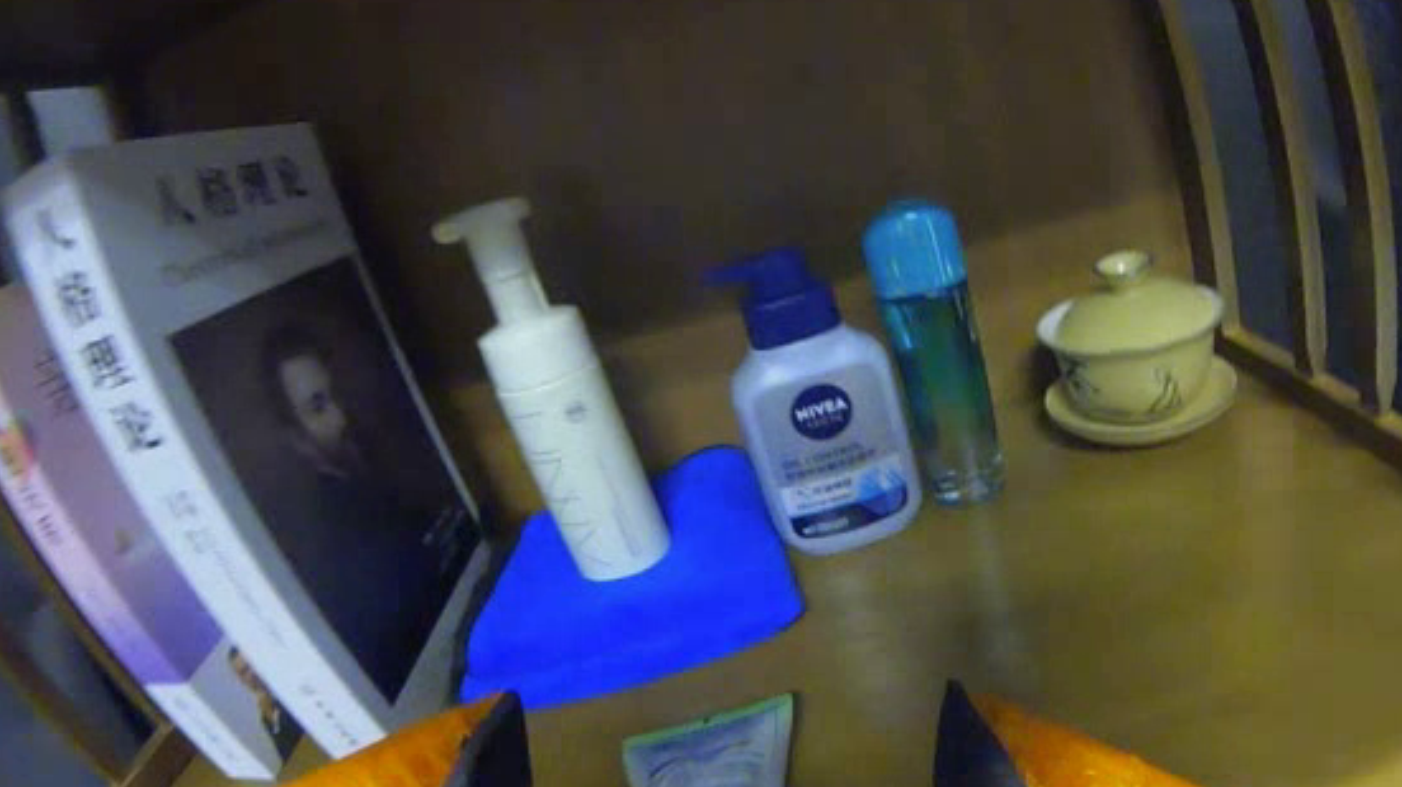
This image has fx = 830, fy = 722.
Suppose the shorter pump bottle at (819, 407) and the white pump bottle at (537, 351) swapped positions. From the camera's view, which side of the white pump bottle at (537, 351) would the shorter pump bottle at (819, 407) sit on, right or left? left
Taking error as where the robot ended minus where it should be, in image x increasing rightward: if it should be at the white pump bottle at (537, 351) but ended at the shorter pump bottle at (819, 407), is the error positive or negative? positive
